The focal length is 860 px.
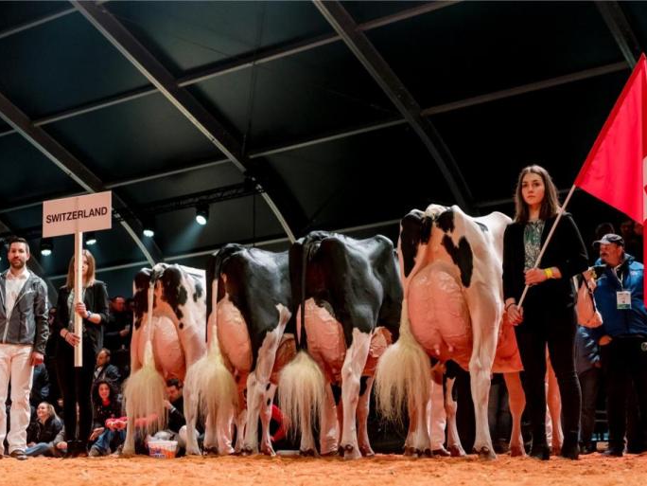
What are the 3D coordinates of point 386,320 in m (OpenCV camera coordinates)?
(0.55, 0.68, 7.48)

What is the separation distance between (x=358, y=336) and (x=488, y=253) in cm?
129

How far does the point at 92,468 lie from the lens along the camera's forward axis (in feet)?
19.1

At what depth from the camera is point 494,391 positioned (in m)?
9.16

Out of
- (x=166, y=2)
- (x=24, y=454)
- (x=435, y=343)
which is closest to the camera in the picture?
(x=435, y=343)

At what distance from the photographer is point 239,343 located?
25.0 feet

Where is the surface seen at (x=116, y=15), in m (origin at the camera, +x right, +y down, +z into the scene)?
(-3.13, -3.44, 13.02)

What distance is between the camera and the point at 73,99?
1492 centimetres

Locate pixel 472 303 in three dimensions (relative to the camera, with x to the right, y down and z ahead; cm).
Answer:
(110, 45, 635)

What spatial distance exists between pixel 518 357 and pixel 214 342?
106 inches

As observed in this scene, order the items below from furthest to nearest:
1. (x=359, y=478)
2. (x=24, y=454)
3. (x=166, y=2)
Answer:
1. (x=166, y=2)
2. (x=24, y=454)
3. (x=359, y=478)

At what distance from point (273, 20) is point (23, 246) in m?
5.69

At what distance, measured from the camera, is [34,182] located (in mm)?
17139

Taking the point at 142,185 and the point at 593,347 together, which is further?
the point at 142,185

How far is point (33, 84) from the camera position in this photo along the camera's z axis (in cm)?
1469

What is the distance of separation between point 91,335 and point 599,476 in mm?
5230

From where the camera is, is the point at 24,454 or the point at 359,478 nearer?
the point at 359,478

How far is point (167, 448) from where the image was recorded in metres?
7.82

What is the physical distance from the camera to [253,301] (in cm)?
763

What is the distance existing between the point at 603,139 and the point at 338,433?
3263 mm

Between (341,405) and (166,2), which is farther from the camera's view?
(166,2)

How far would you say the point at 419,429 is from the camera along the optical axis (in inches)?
254

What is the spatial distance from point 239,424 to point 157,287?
5.24ft
